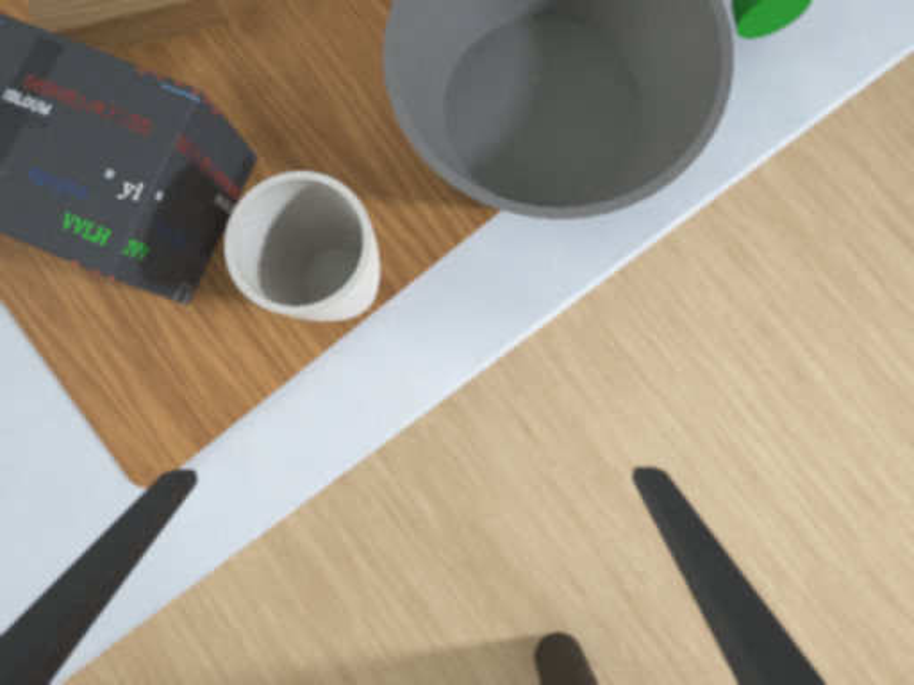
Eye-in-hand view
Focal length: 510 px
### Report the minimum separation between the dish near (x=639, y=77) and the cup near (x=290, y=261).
0.034 metres

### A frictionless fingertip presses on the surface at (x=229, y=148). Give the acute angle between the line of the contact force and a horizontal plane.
0 deg

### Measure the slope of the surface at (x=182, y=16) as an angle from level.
90 deg

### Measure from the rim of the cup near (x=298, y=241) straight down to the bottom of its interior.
0.059 metres

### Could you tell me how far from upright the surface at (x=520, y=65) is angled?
90 deg

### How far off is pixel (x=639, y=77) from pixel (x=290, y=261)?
0.190 metres

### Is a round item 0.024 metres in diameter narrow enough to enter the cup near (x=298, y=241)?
yep

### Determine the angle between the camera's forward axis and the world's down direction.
7 deg

